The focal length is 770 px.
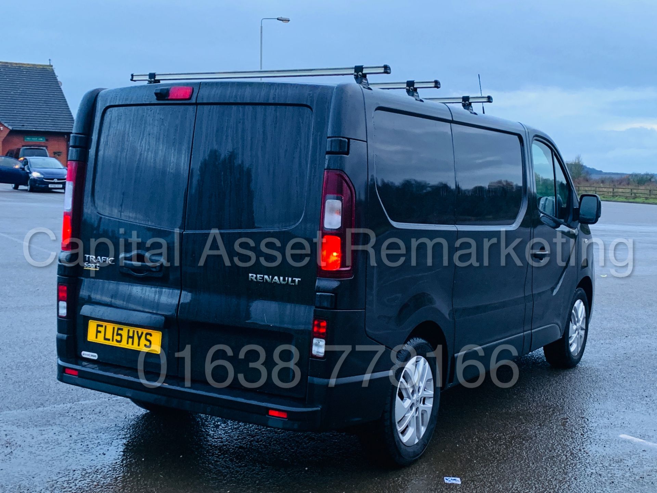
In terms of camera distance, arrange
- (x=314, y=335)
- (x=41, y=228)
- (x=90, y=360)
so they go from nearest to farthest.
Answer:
(x=314, y=335), (x=90, y=360), (x=41, y=228)

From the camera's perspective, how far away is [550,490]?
165 inches

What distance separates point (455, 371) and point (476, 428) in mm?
603

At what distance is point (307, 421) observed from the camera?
3.82 metres

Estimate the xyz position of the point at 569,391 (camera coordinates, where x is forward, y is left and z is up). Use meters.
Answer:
(6.21, -1.96, -1.17)

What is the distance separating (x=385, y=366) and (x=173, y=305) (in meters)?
1.20

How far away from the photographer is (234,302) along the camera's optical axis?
404 cm

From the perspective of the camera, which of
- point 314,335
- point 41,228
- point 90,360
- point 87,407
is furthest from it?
point 41,228

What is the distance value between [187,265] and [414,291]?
1.27 metres

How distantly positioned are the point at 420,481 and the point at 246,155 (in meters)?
2.03

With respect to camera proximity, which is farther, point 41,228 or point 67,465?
point 41,228

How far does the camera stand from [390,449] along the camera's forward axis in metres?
4.25

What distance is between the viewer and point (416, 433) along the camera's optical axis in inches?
177

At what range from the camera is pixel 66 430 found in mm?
4848

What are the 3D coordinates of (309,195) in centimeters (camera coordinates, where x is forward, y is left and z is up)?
(386, 9, 26)

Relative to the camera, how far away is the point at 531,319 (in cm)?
587

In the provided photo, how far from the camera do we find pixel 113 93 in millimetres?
4508

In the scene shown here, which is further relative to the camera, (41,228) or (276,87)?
(41,228)

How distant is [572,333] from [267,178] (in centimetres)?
402

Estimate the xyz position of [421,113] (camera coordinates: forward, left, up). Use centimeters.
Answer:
(445, -54, 77)

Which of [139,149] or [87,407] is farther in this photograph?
[87,407]

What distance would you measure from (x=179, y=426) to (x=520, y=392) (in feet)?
9.10

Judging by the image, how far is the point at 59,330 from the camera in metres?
4.56
